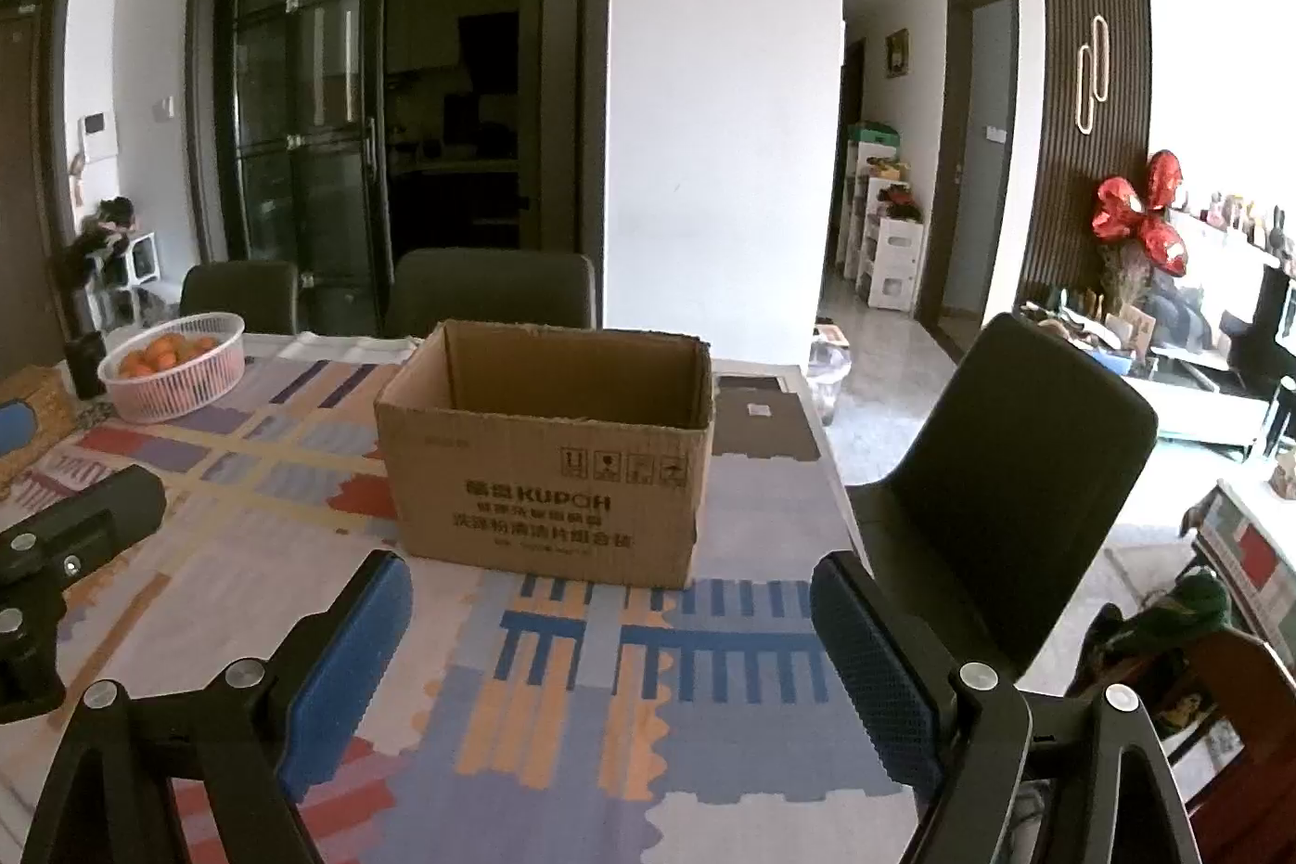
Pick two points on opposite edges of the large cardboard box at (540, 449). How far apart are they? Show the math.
Physical size: about 20.5 cm
Opposite edges: (532, 571), (549, 328)
Size in the image = sqrt((549 - 532)^2 + (571 - 328)^2) = 244 px
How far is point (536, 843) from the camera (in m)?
0.242
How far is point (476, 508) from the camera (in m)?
0.405
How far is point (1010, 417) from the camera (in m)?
0.652
